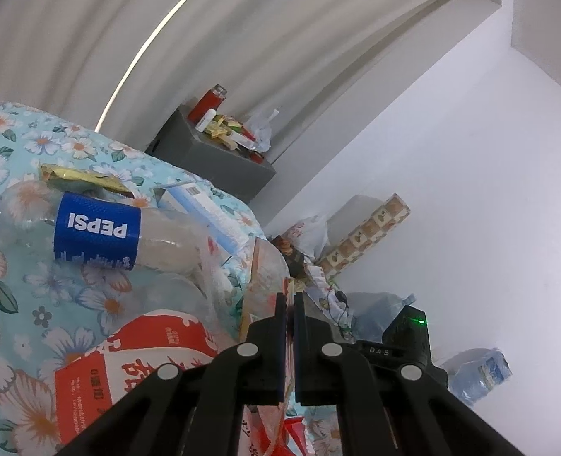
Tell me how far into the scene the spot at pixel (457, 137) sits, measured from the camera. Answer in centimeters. Depth: 143.0 cm.
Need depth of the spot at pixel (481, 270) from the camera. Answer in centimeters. Roughly 127.1 cm.
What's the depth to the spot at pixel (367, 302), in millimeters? It's about 1677 mm away.
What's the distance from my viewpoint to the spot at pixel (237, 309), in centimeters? Close to 30.9 cm.
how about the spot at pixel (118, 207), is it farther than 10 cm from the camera Yes.
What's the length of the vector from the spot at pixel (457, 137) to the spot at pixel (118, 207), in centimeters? The distance is about 197.9 cm.
